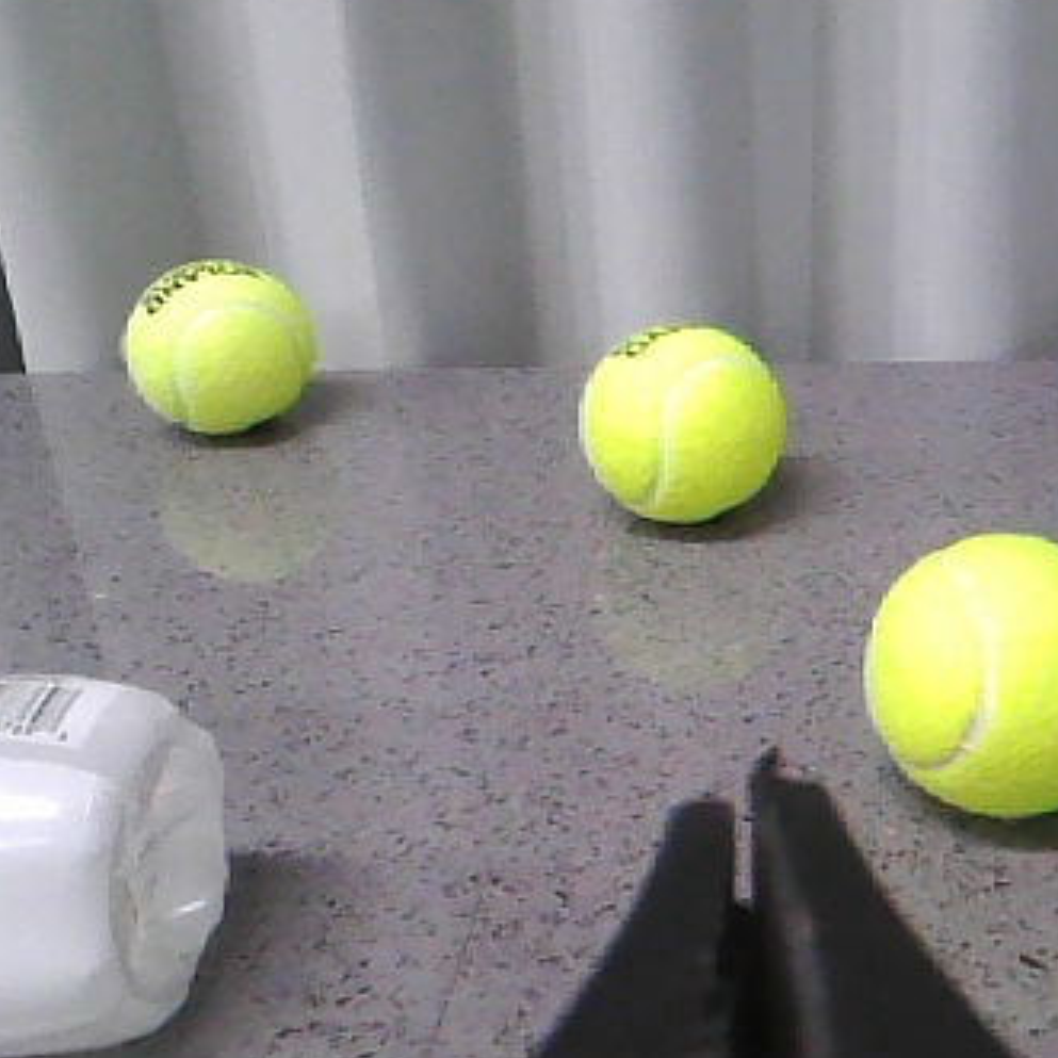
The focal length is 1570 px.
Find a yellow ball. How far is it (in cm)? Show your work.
Position in the image: (682, 410)
Endpoints: (580, 425), (784, 425)
Size in pixels = 784 − 580 = 204 px
Physical size ≈ 6.8 cm
Distance from the camera = focal length × physical size / size in pixels = 1570 × 6.8 / 204 = 52.3 cm
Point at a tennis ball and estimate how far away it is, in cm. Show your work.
Position in the image: (1008, 660)
Endpoints: (1008, 535), (1008, 816)
Size in pixels = 816 − 535 = 281 px
Physical size ≈ 6.5 cm
Distance from the camera = focal length × physical size / size in pixels = 1570 × 6.5 / 281 = 36.3 cm
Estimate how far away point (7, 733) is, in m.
0.301
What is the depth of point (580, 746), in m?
0.418
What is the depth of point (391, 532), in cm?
54.5
